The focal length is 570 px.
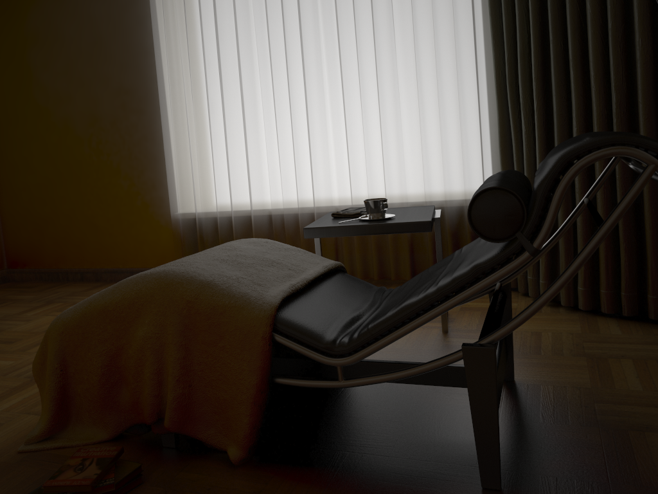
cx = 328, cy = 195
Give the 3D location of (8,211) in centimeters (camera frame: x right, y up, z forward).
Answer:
(-250, -13, 443)

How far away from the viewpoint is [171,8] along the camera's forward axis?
3627mm

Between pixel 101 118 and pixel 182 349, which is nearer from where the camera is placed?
pixel 182 349

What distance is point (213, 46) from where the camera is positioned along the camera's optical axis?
356cm

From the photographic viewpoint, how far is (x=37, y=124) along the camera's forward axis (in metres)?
4.23

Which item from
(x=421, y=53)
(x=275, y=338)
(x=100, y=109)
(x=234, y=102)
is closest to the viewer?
(x=275, y=338)

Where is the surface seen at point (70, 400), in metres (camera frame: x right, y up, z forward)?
(-0.80, -0.63, 1.75)

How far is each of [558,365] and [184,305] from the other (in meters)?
1.30

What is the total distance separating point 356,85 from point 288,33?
0.52 m

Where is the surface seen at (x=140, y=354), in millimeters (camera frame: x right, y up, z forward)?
(-537, -450, 1615)

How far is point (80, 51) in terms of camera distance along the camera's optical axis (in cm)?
402

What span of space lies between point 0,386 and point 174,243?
5.43 feet

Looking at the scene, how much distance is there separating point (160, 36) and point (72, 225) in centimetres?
158

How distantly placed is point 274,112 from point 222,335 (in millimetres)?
2124

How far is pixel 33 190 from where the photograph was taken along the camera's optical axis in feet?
14.2

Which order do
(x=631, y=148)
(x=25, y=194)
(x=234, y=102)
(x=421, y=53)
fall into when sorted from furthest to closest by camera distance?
1. (x=25, y=194)
2. (x=234, y=102)
3. (x=421, y=53)
4. (x=631, y=148)

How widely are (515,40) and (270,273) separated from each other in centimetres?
177

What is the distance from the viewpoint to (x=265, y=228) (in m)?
3.55

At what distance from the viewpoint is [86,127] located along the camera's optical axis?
4.08 metres

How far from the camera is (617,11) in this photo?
224 centimetres

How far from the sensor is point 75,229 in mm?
4213

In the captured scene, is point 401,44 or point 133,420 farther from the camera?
point 401,44
